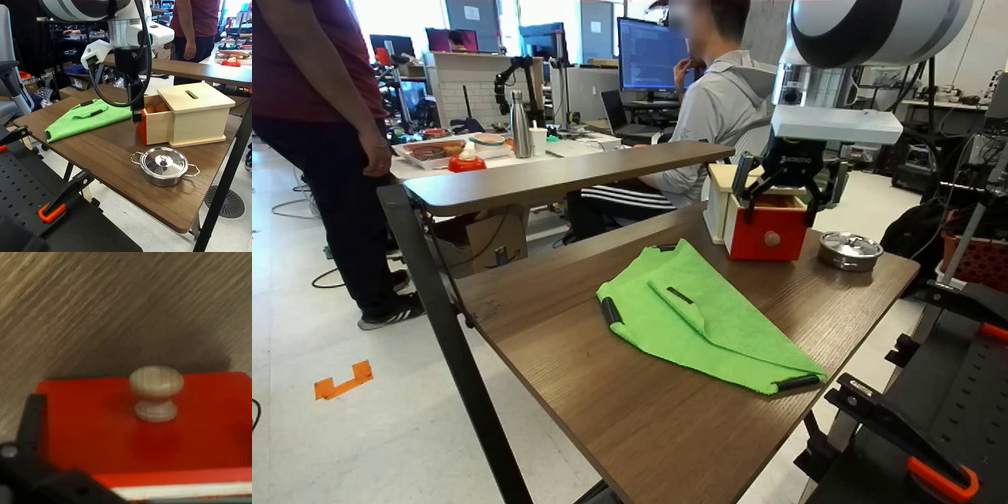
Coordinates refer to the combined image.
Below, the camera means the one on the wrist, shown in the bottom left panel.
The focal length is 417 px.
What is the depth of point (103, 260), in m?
0.22
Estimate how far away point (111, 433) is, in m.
0.18
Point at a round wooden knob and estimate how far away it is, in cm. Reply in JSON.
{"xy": [157, 382], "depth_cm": 18.3}
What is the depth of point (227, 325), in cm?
22.9
